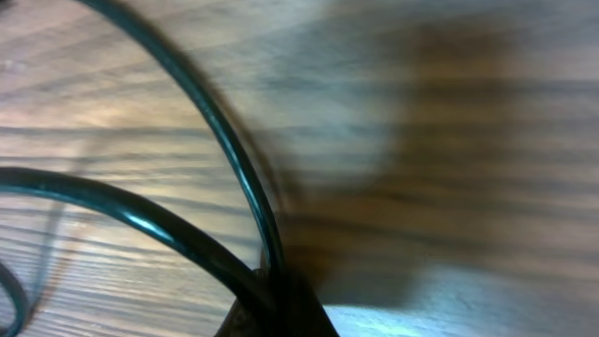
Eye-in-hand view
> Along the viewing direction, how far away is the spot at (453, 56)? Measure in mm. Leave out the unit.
69
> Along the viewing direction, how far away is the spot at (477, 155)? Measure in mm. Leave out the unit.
74
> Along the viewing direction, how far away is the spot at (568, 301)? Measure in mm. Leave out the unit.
79
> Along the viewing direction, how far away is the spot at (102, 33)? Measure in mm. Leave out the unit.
89
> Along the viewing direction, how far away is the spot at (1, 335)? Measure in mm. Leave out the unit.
155
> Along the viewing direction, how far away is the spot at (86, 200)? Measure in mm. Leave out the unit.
78
